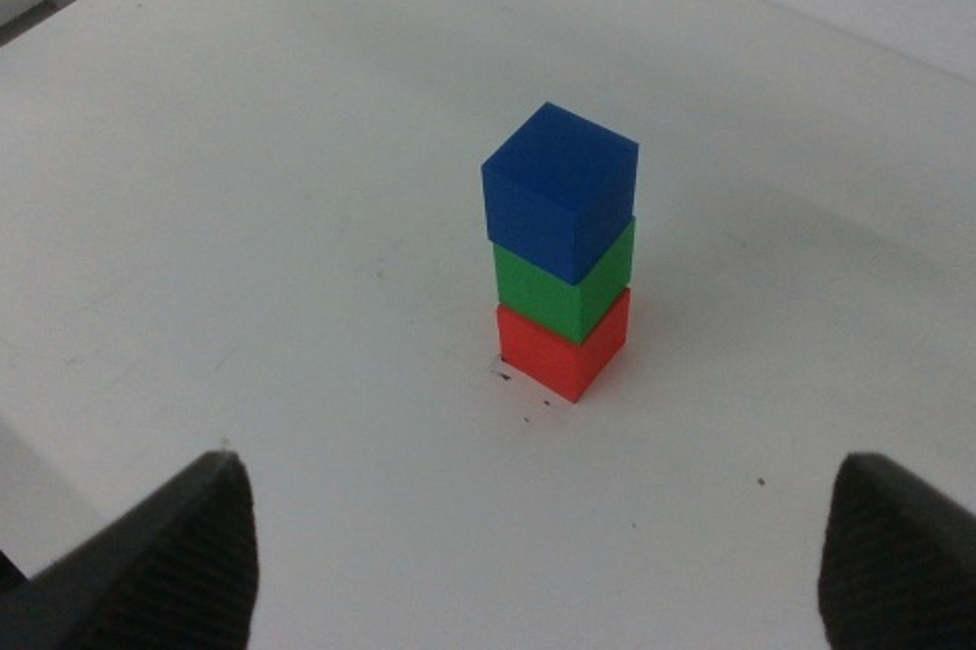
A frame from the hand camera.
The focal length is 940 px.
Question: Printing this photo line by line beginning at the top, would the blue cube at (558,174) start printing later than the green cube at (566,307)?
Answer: No

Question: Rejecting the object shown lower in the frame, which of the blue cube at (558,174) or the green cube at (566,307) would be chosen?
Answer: The blue cube

